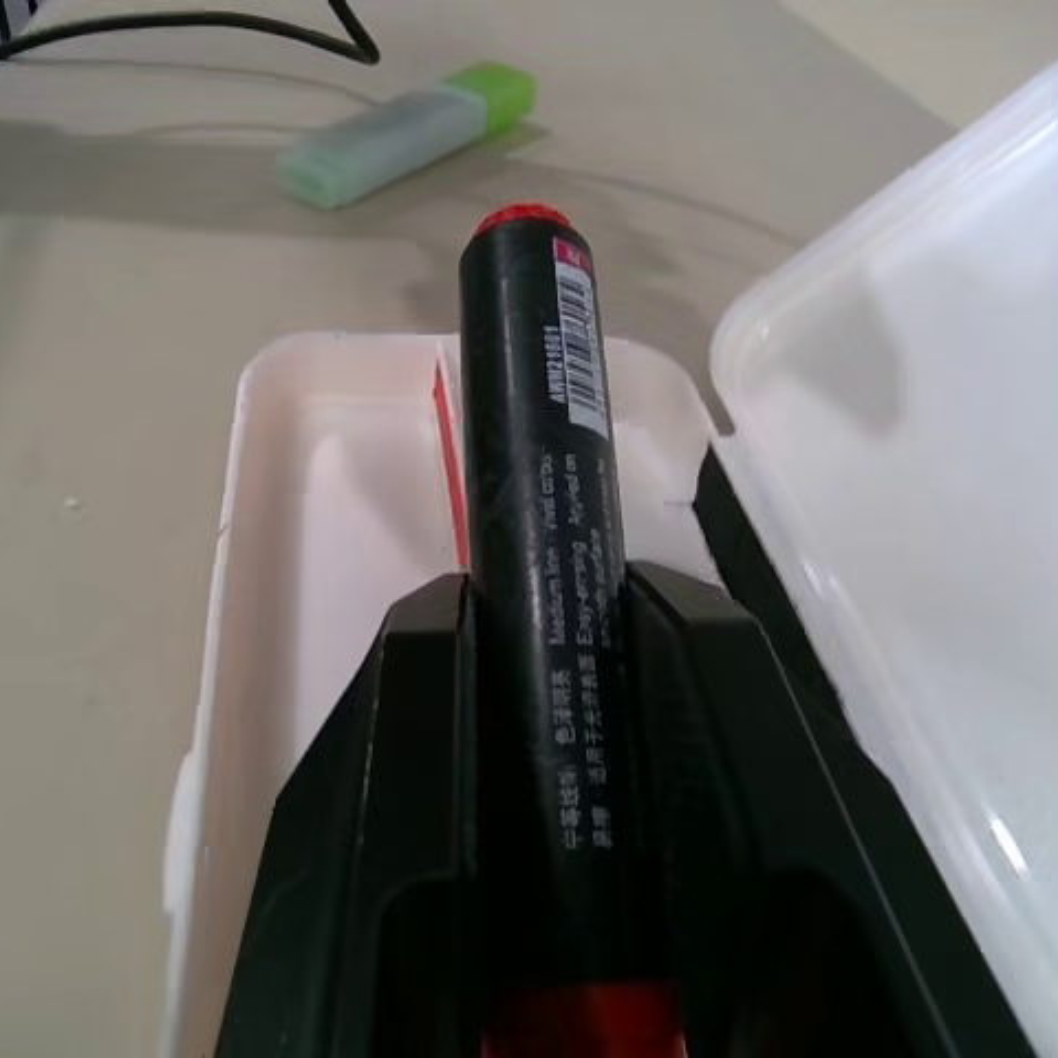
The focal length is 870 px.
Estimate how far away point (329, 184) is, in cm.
24.3
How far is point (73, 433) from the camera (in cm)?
17.4
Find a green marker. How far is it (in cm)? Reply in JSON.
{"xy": [406, 133], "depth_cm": 25.9}
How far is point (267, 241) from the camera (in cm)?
23.3
